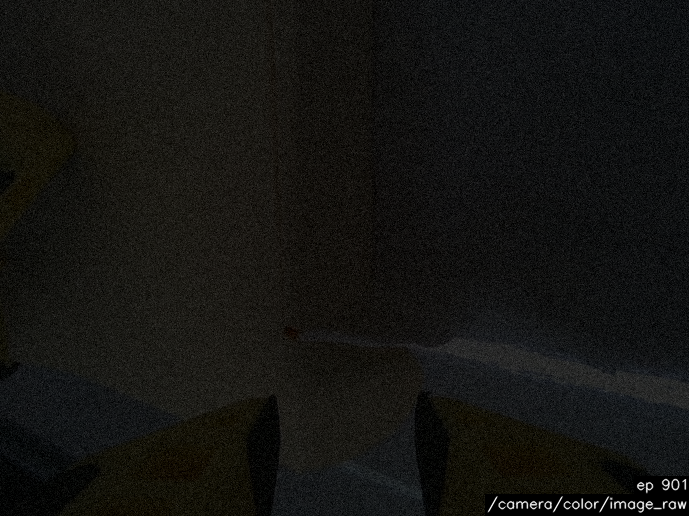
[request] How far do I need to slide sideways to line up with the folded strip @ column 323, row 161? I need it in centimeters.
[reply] Probably 0.6 cm left.
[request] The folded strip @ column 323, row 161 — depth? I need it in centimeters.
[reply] Estimated at 10.4 cm.
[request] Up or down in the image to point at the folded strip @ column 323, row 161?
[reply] Head up to aim at the folded strip @ column 323, row 161.
